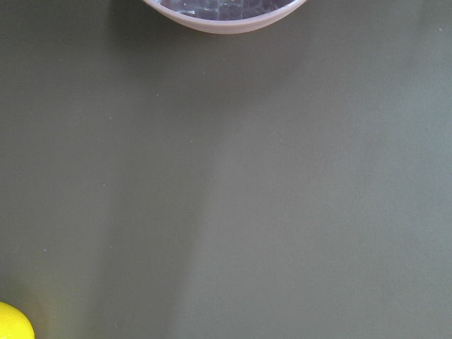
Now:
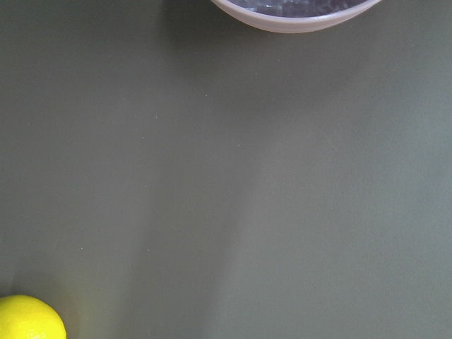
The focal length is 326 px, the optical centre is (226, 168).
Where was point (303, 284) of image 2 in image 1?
[258, 267]
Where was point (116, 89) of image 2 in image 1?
[68, 92]
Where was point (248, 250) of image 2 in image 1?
[206, 239]
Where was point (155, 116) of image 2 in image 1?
[109, 117]
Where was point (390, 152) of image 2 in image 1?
[329, 140]
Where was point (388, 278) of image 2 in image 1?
[335, 255]
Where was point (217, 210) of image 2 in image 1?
[175, 204]
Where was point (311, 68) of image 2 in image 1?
[254, 66]
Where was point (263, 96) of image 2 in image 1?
[211, 93]
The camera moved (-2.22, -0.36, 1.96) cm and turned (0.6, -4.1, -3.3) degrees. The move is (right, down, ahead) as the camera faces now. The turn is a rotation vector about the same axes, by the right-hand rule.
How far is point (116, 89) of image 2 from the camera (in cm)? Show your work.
Same point in image 1: (68, 92)
Lens distortion: small
Corrected for the turn = (68, 92) rotated by (-0.6, 4.1, 3.3) degrees = (101, 90)
Shift in x = 101 − 116 = -15 px
Pixels from centre = 101 − 226 = -125 px
Depth = (focal length × move right − pixels from centre × move ahead) / shift = (326 × (-2.22) − (-125) × 1.96) / (-15) = (-723.72 − (-245)) / (-15) = -478.72 / (-15) = 31.9 cm
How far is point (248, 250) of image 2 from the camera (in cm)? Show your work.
Same point in image 1: (206, 239)
Lens distortion: small
Corrected for the turn = (206, 239) rotated by (-0.6, 4.1, 3.3) degrees = (225, 242)
Shift in x = 225 − 248 = -23 px
Pixels from centre = 225 − 226 = -1 px
Depth = (focal length × move right − pixels from centre × move ahead) / shift = (326 × (-2.22) − (-1) × 1.96) / (-23) = (-723.72 − (-1.96)) / (-23) = -721.76 / (-23) = 31.4 cm
